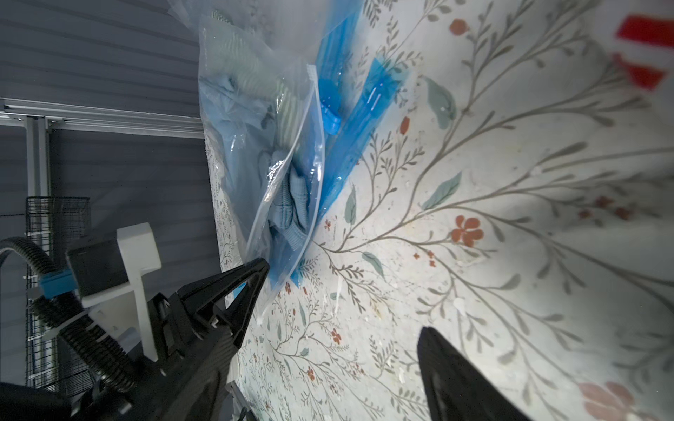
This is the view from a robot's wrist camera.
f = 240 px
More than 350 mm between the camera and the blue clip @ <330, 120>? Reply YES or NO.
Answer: NO
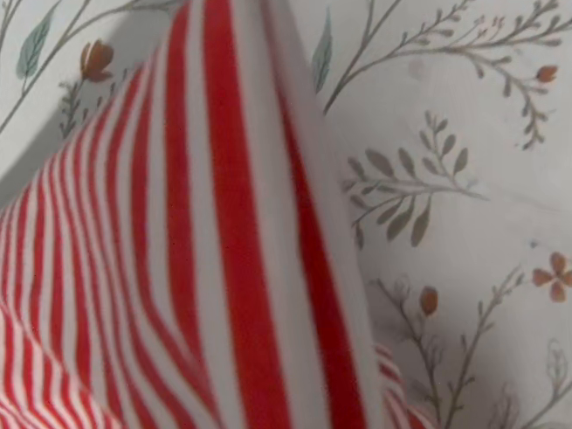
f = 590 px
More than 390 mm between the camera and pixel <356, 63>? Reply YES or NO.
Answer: NO
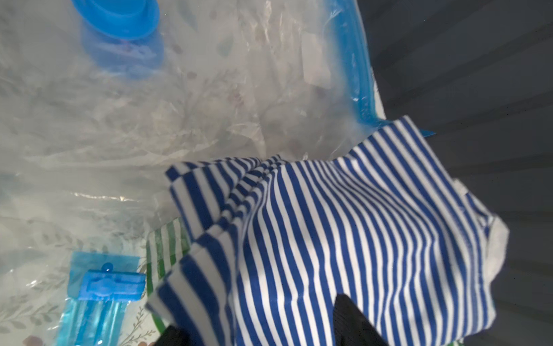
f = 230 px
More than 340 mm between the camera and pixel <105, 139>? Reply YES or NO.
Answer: NO
